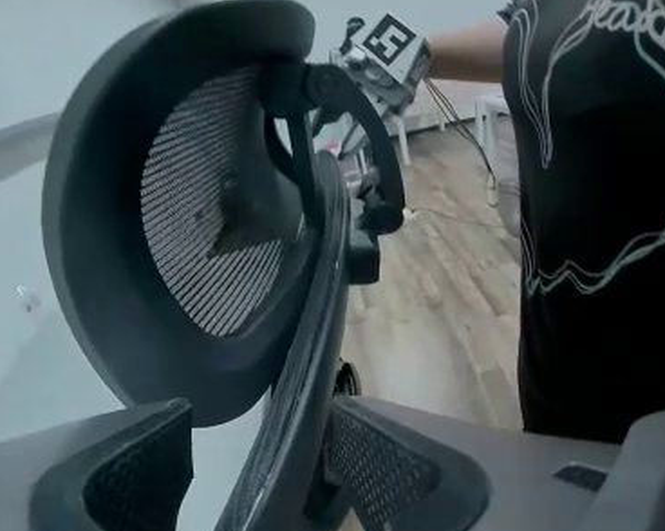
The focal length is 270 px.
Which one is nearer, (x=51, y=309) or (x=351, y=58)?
(x=351, y=58)

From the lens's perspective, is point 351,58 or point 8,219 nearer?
point 351,58

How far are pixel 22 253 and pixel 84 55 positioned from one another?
4.079 ft

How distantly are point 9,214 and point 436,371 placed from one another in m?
1.830

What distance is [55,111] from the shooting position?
0.720m

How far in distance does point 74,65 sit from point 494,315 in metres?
2.472

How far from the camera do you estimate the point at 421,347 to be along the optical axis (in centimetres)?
123.4

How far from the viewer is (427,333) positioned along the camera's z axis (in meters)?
1.284

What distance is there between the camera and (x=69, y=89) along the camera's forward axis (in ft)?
2.629

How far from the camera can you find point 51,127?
74.3 cm

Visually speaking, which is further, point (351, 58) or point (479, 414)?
point (479, 414)

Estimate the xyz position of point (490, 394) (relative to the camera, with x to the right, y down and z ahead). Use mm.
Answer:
(631, 484, 986)

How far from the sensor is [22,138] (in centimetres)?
60.3

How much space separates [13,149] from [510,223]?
261.4 cm

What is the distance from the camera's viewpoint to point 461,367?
3.630 ft

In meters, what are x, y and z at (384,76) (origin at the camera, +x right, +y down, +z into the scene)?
(0.079, -0.247, 0.330)

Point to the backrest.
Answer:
[201,204]

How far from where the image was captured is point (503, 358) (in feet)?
3.544
